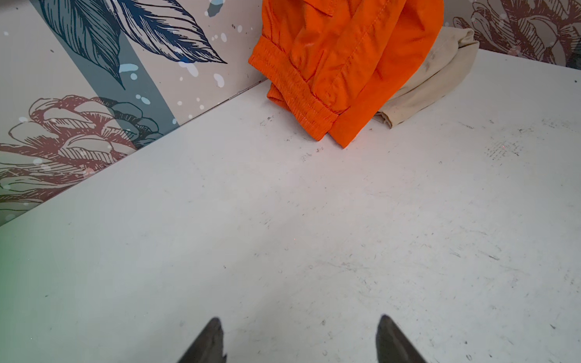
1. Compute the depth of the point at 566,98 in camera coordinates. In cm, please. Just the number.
35.7
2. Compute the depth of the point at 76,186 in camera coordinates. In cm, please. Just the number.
42.5
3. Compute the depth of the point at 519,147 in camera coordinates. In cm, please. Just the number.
31.7
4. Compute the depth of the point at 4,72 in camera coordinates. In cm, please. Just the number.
36.4
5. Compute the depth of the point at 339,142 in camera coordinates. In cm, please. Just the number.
37.2
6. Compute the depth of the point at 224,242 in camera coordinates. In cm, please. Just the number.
30.6
